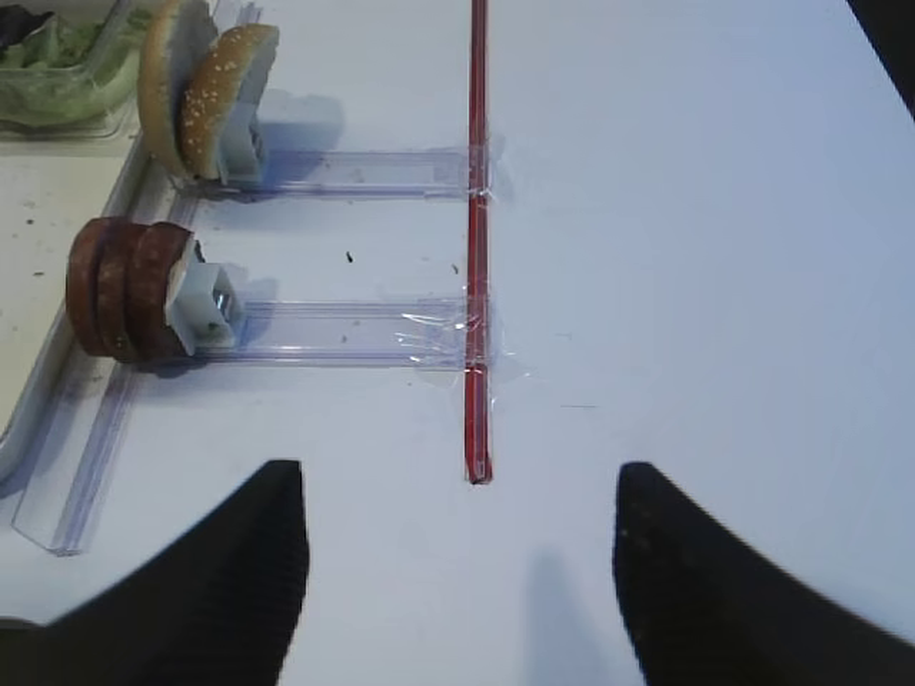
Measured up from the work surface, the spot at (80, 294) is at 0.056 metres.
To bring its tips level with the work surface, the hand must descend 0.168 metres.
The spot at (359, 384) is 0.000 metres above the work surface.
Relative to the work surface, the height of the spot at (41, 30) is 0.022 metres.
